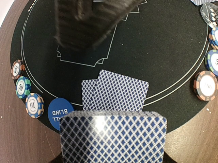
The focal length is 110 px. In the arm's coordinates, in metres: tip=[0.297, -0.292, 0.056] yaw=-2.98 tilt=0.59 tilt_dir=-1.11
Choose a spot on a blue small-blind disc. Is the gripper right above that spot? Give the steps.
Blue small-blind disc: pixel (59, 112)
Going straight down, the gripper lands at: (119, 131)
Offset right in the image ≈ -0.084 m
Offset up in the image ≈ 0.021 m
Image right, in the arm's axes = (cos(yaw), sin(yaw)) = (cos(-2.98), sin(-2.98)) = (-0.987, -0.161)
Image up, in the arm's axes = (-sin(yaw), cos(yaw)) = (0.161, -0.987)
Move = offset right * image right + offset up * image up = -0.084 * (-0.987, -0.161) + 0.021 * (0.161, -0.987) = (0.086, -0.007) m
Goal = tip + move = (0.297, -0.292) + (0.086, -0.007) = (0.383, -0.299) m
Distance to move = sqrt(0.086^2 + (-0.007)^2) = 0.086 m
Lined up (within 0.02 m)? 0.086 >= 0.02, so no
